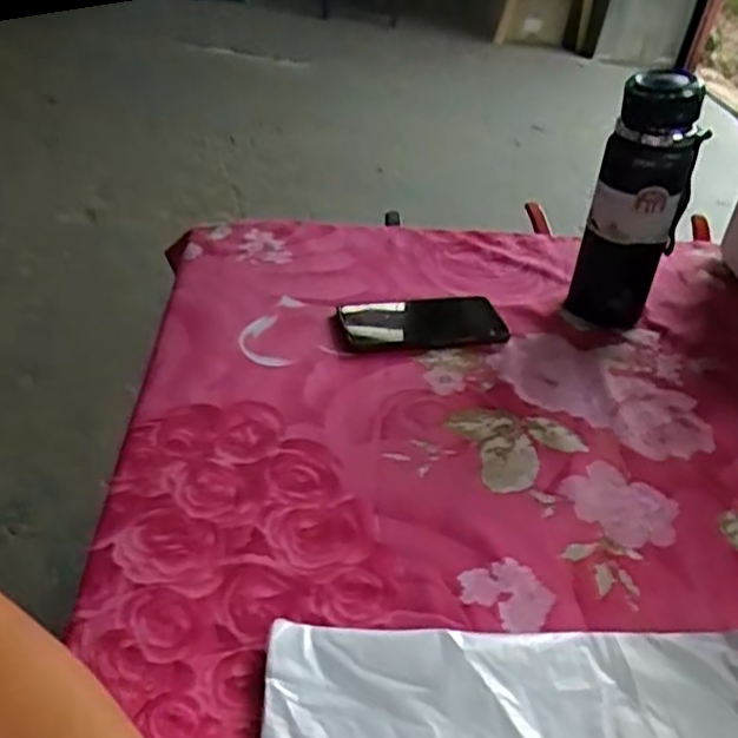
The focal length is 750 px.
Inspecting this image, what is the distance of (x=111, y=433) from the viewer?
53.56 inches

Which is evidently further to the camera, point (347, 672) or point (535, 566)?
point (535, 566)

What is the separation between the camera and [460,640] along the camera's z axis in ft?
1.509

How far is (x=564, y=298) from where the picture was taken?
79.8cm

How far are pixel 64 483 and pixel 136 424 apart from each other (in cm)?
72.7

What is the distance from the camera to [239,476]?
565 mm

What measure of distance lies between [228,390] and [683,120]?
0.453m

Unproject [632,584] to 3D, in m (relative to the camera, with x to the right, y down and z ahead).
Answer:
(0.181, 0.148, 0.515)

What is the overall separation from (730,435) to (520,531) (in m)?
0.225

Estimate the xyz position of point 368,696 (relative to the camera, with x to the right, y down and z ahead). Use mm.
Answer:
(0, 187, 430)

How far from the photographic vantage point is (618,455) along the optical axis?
61.2cm

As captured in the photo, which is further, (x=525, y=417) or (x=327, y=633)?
(x=525, y=417)

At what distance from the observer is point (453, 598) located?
0.496 m

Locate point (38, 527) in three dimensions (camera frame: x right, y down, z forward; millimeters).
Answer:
(-554, 265, 1258)

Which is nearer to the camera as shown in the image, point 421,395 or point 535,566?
point 535,566

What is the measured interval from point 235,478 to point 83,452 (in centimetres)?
84.7

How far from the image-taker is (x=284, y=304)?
2.446 feet

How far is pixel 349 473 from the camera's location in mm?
570

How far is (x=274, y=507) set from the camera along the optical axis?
1.784ft

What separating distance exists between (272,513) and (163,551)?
79 millimetres

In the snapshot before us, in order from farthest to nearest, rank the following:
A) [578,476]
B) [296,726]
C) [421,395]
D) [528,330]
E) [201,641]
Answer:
[528,330]
[421,395]
[578,476]
[201,641]
[296,726]

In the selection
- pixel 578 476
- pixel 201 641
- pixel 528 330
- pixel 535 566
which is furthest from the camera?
pixel 528 330

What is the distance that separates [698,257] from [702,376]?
0.790 ft
